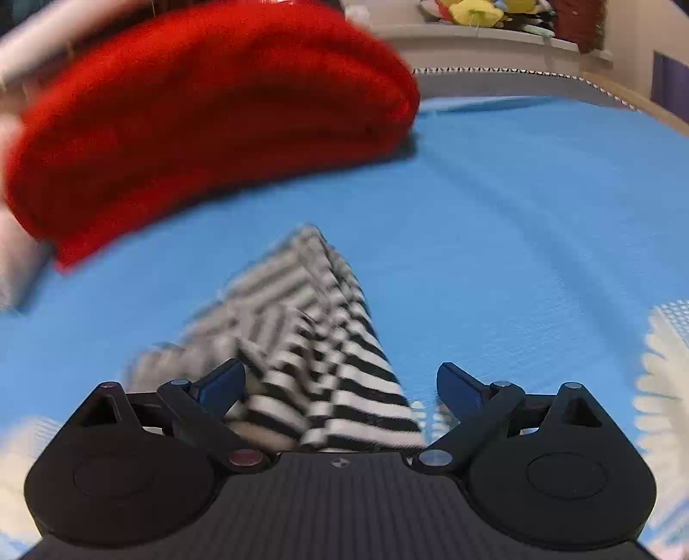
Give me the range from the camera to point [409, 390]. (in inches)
7.3 in from the camera.
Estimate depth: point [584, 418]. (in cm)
Point [584, 418] sits about 6.5 cm away.
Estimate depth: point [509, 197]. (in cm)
About 29.0 cm.
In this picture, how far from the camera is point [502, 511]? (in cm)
3.9 cm from the camera.
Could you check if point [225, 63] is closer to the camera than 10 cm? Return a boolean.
false
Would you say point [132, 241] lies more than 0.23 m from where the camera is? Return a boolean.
true
